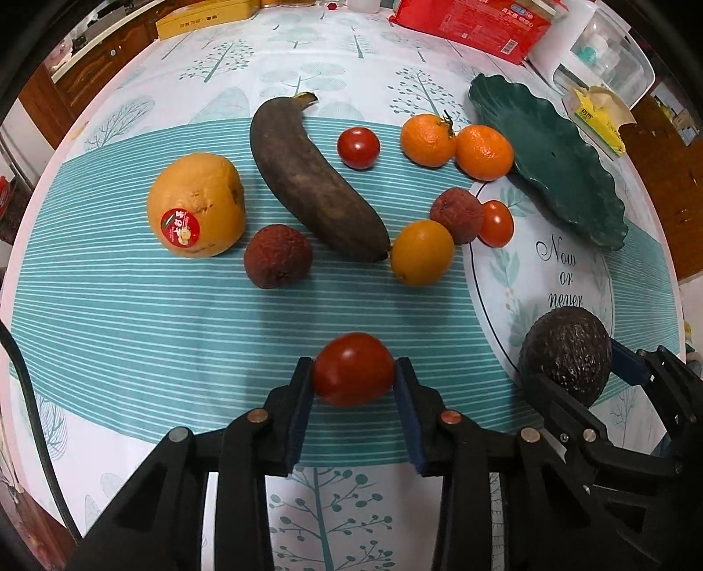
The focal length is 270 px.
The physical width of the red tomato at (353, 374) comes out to 0.03 m.
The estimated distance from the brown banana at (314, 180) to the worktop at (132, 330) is 0.13 m.
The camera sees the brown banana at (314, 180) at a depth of 0.12 m.
